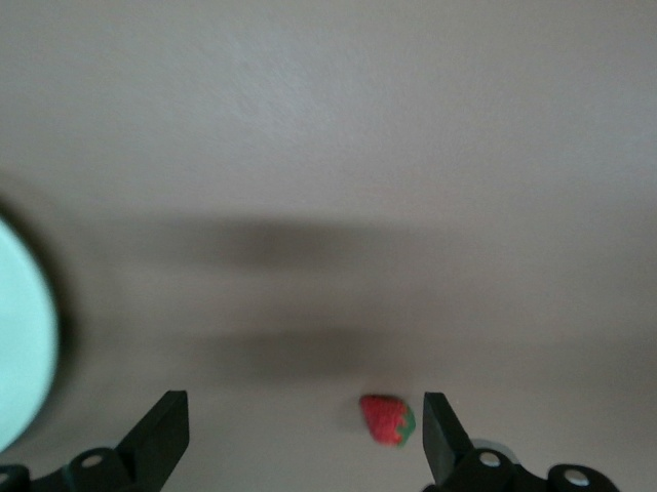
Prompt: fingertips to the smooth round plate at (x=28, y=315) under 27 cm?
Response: Yes.

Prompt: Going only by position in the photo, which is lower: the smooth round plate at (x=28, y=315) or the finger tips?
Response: The finger tips.

